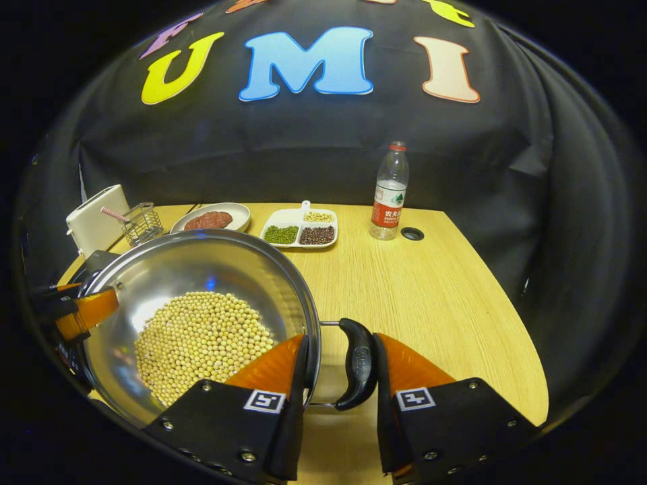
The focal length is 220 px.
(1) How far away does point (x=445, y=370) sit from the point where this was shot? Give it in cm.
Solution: 19.4 centimeters.
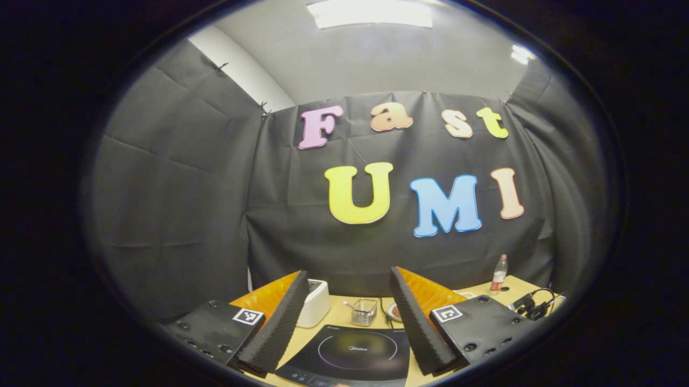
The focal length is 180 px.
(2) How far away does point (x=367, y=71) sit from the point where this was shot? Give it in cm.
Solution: 163.6 centimeters.
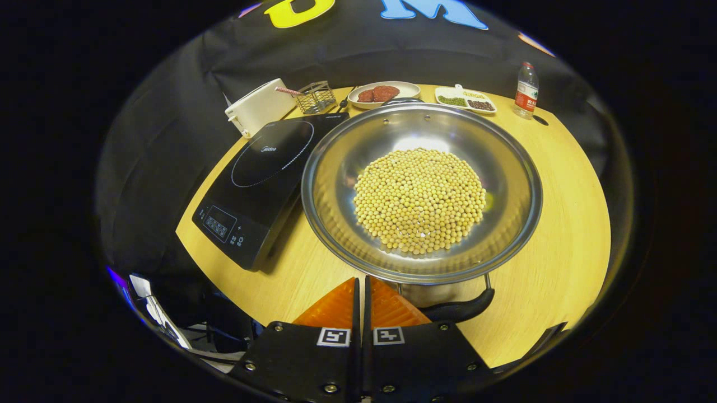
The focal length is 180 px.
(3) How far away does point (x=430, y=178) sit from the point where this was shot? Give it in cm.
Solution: 23.1 centimeters.
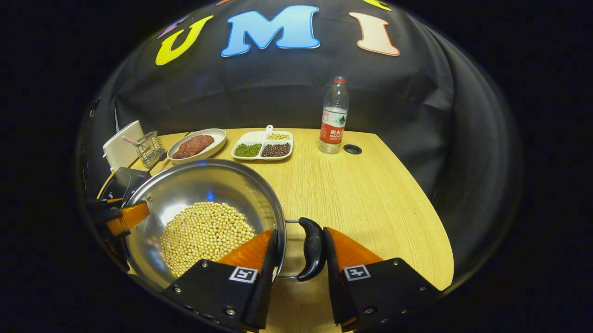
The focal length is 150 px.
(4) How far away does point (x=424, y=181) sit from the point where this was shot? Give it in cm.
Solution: 50.0 centimeters.
